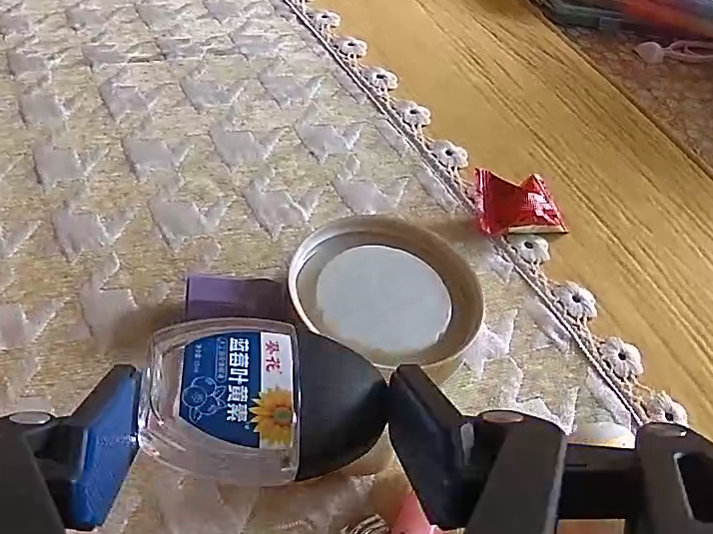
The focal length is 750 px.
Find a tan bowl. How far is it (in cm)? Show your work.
Pixel: (370, 229)
Endpoints: (302, 242), (473, 338)
Size in the image = √((473 - 302)² + (338 - 242)²) = 196 px
True size ≈ 7.6 cm
Distance from the camera = focal length · true size / size in the image = 750 · 7.6 / 196 = 29.1 cm
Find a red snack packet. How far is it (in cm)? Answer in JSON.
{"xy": [509, 207], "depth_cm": 33.2}
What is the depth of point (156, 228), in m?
0.322
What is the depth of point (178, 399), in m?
0.136
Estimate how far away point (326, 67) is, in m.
0.430
